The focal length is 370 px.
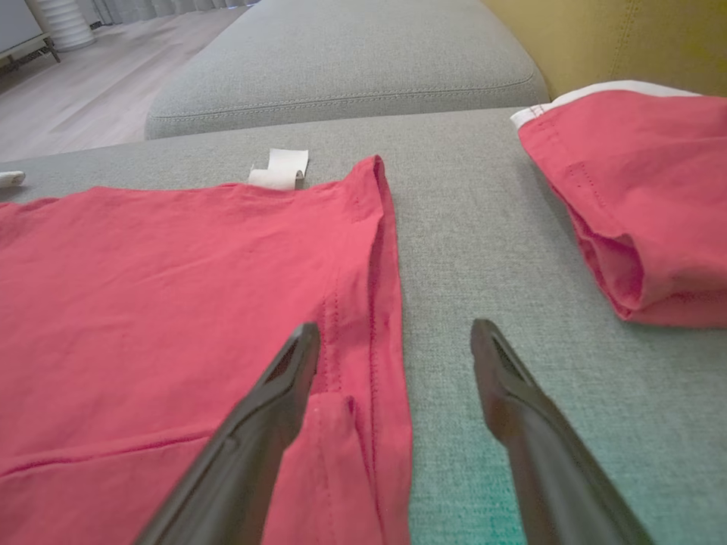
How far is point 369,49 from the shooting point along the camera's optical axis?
51.4 centimetres

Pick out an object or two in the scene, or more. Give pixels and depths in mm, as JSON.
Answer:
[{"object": "small white label", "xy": [279, 168], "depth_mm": 238}]

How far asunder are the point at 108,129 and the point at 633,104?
1740 mm

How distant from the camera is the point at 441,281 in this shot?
16.2 cm

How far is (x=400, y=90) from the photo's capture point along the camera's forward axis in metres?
0.465

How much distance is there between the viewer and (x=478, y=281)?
160 mm

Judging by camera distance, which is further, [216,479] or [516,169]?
[516,169]

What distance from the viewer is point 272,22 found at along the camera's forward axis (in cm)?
66.9

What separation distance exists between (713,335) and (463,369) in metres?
0.099

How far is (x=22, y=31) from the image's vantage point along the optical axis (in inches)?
88.29

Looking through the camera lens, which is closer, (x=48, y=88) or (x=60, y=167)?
(x=60, y=167)

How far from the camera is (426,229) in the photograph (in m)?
0.188

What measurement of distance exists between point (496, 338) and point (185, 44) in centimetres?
286.4

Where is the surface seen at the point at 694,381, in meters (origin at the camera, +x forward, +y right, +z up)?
(0.118, 0.117, -0.038)

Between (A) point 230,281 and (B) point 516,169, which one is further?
(B) point 516,169

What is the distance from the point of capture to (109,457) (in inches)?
4.78

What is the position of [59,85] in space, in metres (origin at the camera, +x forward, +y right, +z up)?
(2.055, -1.581, 0.971)

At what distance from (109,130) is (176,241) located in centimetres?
160.9
